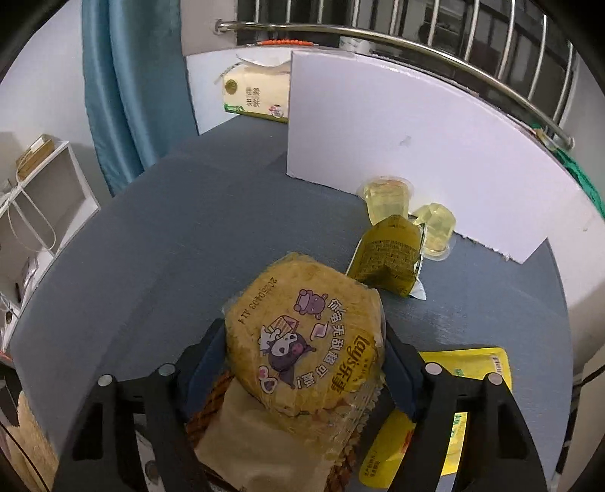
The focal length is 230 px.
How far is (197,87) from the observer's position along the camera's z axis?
41.9 cm

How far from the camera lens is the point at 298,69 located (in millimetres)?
126

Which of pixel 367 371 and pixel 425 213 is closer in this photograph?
pixel 367 371

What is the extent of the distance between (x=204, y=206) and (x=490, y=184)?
239mm

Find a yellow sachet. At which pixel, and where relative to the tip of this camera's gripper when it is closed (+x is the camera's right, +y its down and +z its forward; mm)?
(466, 363), offset (103, 26, -25)

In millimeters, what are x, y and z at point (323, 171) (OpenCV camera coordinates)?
(22, -77, 191)

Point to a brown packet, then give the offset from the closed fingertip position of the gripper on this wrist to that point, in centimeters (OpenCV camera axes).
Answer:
(250, 435), offset (-2.1, 3.6, -5.4)

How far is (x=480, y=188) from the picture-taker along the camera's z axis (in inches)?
5.50

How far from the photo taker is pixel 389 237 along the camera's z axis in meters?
0.13

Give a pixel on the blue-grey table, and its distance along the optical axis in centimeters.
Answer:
[189, 227], 16.5 centimeters

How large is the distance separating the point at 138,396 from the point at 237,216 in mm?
143

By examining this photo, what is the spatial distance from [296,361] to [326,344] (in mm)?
14

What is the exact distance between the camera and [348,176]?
186mm

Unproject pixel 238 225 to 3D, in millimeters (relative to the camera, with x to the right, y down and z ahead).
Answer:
(-45, -26, 168)

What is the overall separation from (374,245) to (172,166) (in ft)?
0.74

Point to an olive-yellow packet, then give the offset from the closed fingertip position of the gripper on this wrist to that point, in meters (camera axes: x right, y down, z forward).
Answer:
(390, 257), offset (0.051, -0.038, -0.005)

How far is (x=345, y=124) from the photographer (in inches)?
5.90

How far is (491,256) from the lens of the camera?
0.17 meters

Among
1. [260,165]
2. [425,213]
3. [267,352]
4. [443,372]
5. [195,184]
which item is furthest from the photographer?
[260,165]

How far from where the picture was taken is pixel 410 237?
0.13 meters

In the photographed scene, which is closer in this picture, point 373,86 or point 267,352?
point 267,352
